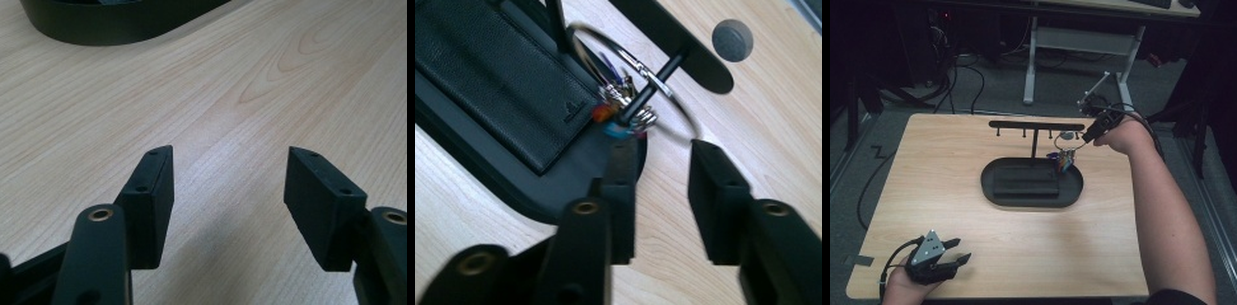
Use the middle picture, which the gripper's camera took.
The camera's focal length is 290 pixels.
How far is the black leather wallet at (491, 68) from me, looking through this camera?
Depth: 29.3 centimeters.
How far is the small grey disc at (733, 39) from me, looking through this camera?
Depth: 31.5 centimeters.
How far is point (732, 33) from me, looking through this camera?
Depth: 31.6 centimeters.
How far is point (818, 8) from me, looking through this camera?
Depth: 103.7 centimeters.
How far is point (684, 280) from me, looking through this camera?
Depth: 30.1 centimeters.
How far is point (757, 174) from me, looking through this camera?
Depth: 31.3 centimeters.
